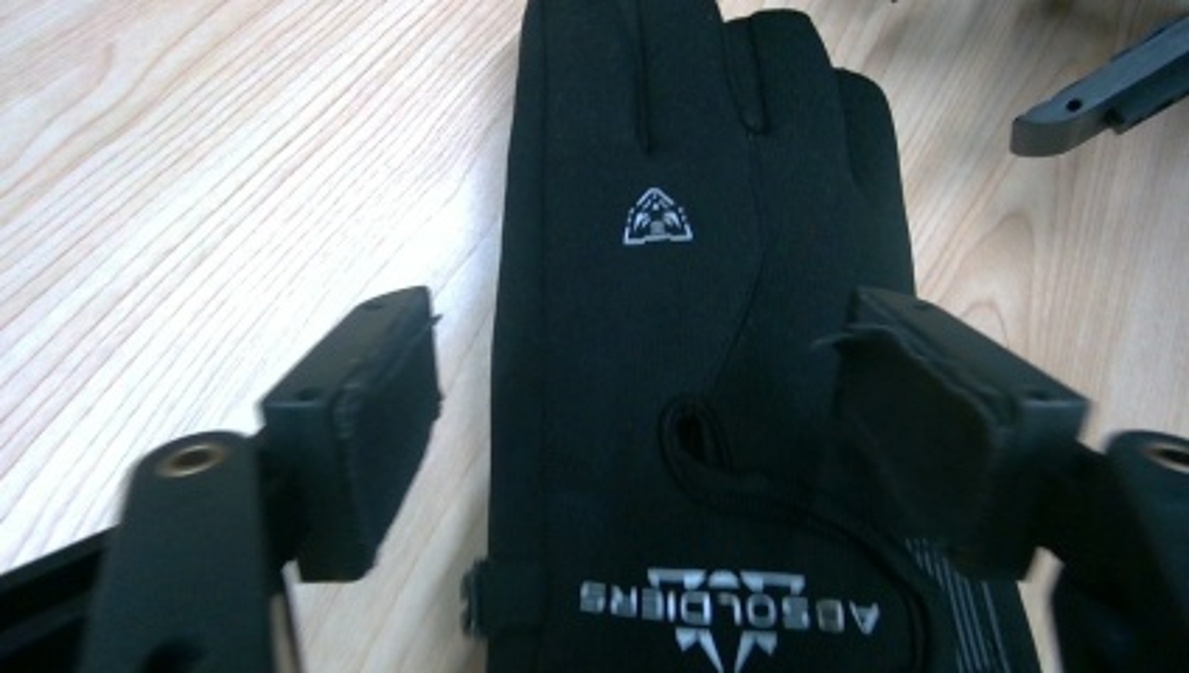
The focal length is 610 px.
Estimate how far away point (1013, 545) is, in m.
0.07
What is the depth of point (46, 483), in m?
0.12
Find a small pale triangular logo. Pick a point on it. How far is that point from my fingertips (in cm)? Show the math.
Where the fingertips would meet: at (649, 347), depth ≈ 11.2 cm
Small pale triangular logo: at (657, 222), depth ≈ 13.1 cm
Ahead = object depth - fingertip depth = 13.1 - 11.2 = 1.9 cm
Right of the fingertips ≈ 0.4 cm
Down from the fingertips ≈ -2.6 cm
Total distance = √(ahead² + right² + down²) = √(1.9² + 0.4² + (-2.6)²) = 3.2 cm
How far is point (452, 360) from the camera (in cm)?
14.1
